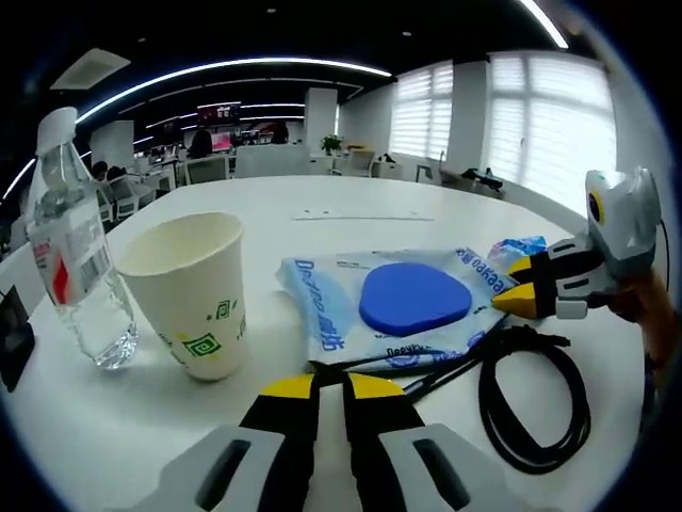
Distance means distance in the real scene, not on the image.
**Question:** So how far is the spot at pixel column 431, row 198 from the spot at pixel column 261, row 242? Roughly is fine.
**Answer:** about 61 cm

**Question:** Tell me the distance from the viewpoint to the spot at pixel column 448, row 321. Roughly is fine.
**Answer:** about 17 cm

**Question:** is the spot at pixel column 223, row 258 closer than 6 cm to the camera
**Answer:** nope

